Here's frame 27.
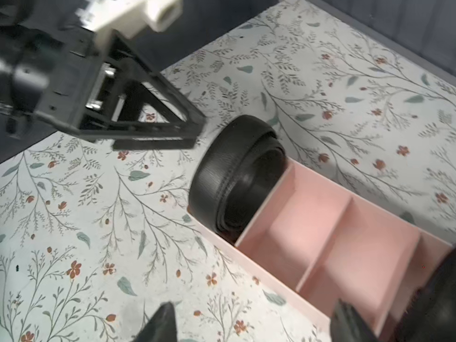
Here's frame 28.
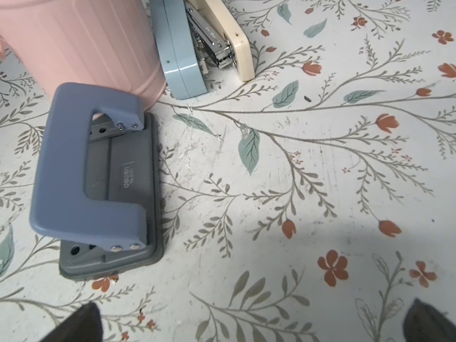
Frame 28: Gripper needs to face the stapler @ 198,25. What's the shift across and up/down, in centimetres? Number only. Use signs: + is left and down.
+5.2, -5.4
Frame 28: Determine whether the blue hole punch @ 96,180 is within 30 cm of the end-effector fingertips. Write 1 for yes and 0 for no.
1
